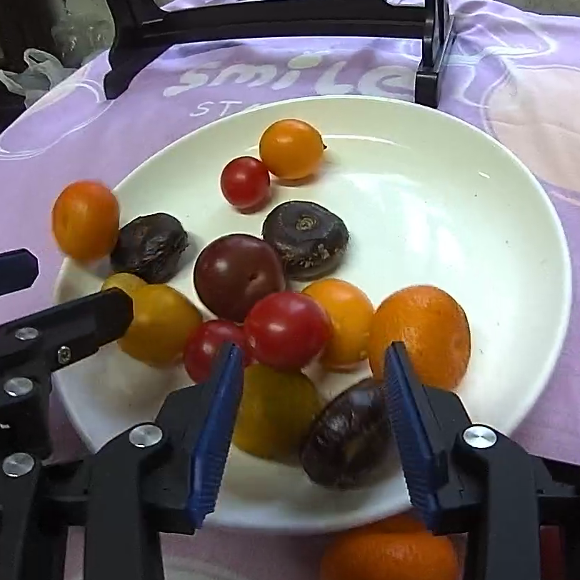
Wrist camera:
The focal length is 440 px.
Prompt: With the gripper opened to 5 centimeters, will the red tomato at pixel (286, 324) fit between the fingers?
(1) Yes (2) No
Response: (1) Yes

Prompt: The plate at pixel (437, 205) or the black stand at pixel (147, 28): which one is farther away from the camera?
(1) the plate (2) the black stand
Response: (2) the black stand

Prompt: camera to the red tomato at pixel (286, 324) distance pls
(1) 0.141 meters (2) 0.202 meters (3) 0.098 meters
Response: (1) 0.141 meters

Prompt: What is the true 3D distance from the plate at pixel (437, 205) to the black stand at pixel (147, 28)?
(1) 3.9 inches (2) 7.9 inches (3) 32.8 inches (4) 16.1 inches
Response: (4) 16.1 inches

